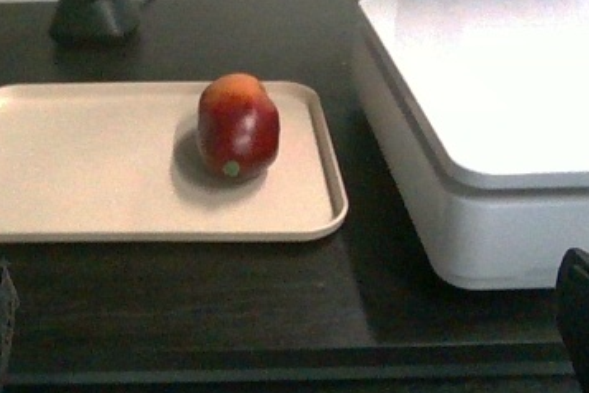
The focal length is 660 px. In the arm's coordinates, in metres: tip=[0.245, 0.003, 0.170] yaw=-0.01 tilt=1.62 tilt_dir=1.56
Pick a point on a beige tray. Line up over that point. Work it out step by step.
Beige tray: at (60, 180)
Going straight down, the gripper lands: below the picture
Offset right in the picture ~ -0.130 m
Offset up in the picture ~ 0.342 m
Picture right, in the arm's axes = (cos(yaw), sin(yaw)) = (cos(-0.01), sin(-0.01)) = (1.000, -0.010)
Picture up, in the arm's axes = (-sin(yaw), cos(yaw)) = (0.010, 1.000)
Move = offset right * picture right + offset up * picture up = -0.130 * (1.000, -0.010) + 0.342 * (0.010, 1.000) = (-0.127, 0.343) m
New position = tip + move = (0.245, 0.003) + (-0.127, 0.343) = (0.118, 0.346) m
Distance to move = sqrt((-0.127)**2 + 0.343**2) = 0.366 m
Already lined up (within 0.02 m)? 0.366 >= 0.02, so no
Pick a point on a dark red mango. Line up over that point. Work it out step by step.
Dark red mango: at (238, 127)
Going straight down, the gripper lands: below the picture
Offset right in the picture ~ 0.002 m
Offset up in the picture ~ 0.331 m
Picture right, in the arm's axes = (cos(yaw), sin(yaw)) = (cos(-0.01), sin(-0.01)) = (1.000, -0.010)
Picture up, in the arm's axes = (-sin(yaw), cos(yaw)) = (0.010, 1.000)
Move = offset right * picture right + offset up * picture up = 0.002 * (1.000, -0.010) + 0.331 * (0.010, 1.000) = (0.005, 0.331) m
New position = tip + move = (0.245, 0.003) + (0.005, 0.331) = (0.250, 0.334) m
Distance to move = sqrt(0.005**2 + 0.331**2) = 0.331 m
Already lined up (within 0.02 m)? 0.331 >= 0.02, so no
